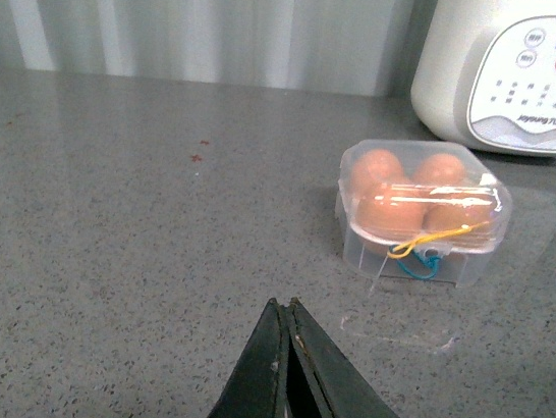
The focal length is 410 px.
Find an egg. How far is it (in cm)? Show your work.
Pixel: (441, 169)
Edges: (418, 169), (464, 169)
Apparent size = 464 - 418 = 46 px
True size ≈ 3.1 cm
Depth = focal length * true size / apparent size = 410 * 3.1 / 46 = 27.6 cm
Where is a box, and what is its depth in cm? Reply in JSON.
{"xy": [423, 213], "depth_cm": 25.2}
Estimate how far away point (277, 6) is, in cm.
65.8
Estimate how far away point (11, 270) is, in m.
0.259
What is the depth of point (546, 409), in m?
0.196
